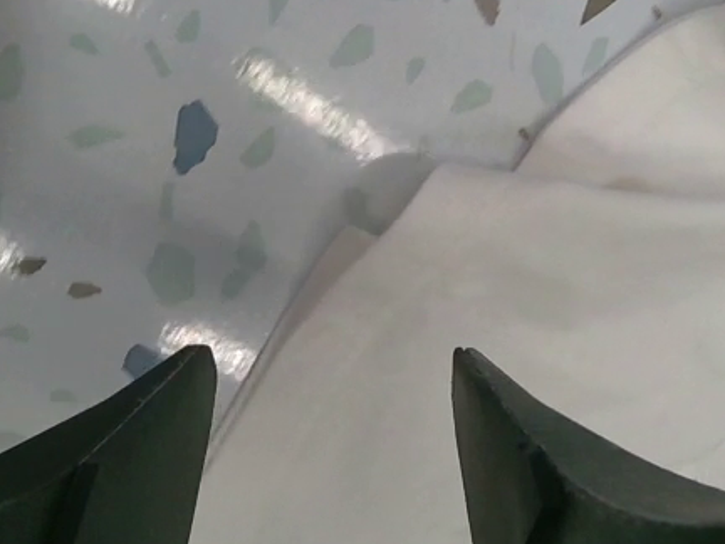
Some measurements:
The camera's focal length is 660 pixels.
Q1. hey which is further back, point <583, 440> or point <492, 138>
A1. point <492, 138>

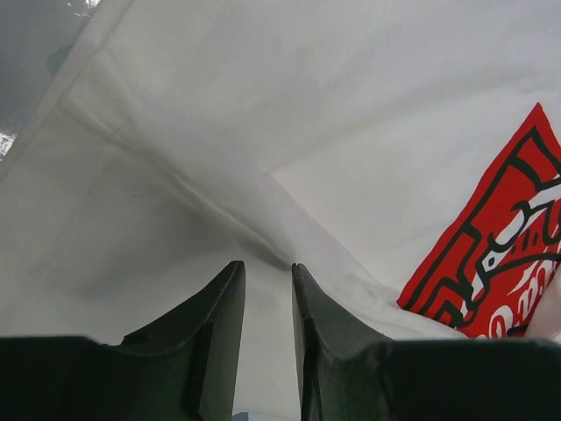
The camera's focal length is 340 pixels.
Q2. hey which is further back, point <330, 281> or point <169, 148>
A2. point <330, 281>

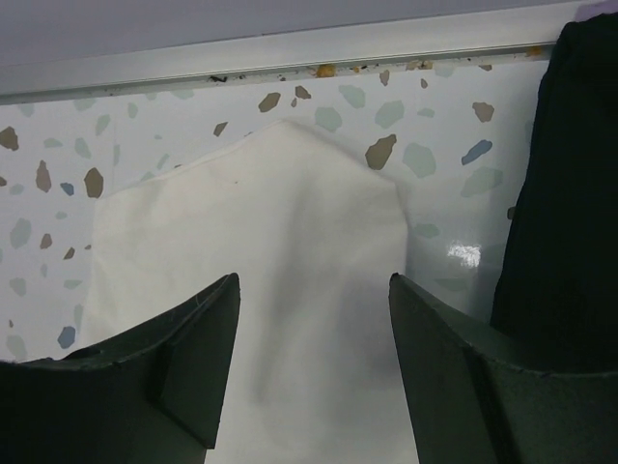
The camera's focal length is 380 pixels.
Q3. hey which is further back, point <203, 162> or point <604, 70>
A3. point <203, 162>

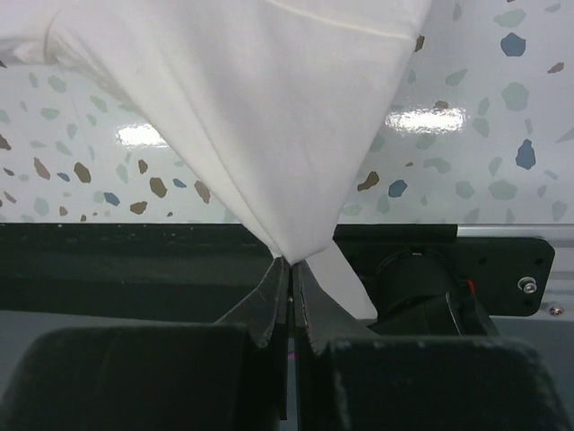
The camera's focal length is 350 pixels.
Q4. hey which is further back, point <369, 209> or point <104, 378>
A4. point <369, 209>

